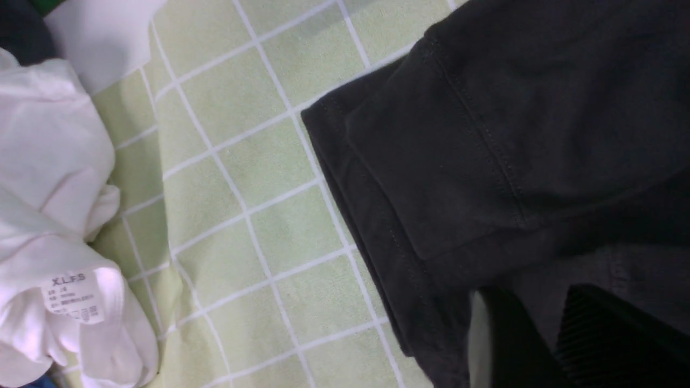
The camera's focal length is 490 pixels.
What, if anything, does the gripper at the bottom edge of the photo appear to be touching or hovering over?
The gripper is over the black fabric, with nothing clearly held in its jaws.
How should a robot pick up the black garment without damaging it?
Pinch an edge gently and lift slowly.
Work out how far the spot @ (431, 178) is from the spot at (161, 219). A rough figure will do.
~16 centimetres
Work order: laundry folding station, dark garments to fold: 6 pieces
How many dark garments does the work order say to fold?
The work order says to fold 6 pieces.
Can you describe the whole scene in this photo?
A black garment with visible stitching lies on a pale green cloth patterned with a white grid. A crumpled white garment with a printed label lies along the left side. Dark gripper parts show at the bottom right.
